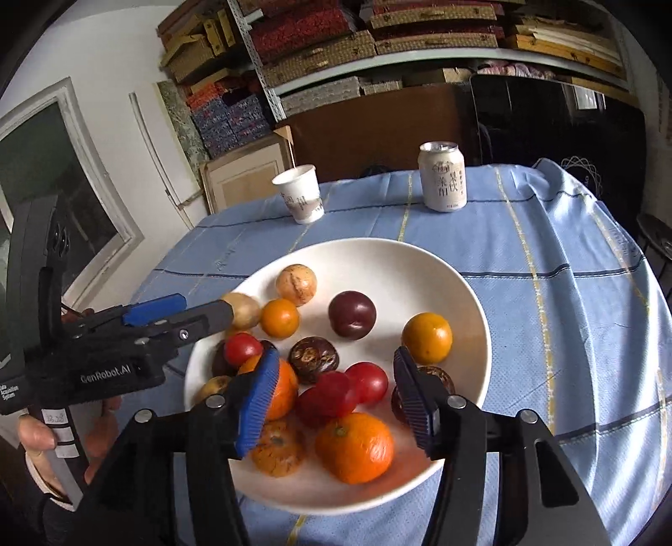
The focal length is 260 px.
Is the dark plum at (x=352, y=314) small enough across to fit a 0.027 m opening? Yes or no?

no

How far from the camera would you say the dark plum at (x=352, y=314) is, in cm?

About 19.9 cm from the camera.

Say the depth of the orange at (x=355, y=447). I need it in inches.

4.7 in or so.

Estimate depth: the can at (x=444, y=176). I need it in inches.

11.6 in.

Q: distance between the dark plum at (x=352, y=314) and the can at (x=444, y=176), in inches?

My estimate is 9.0 in.

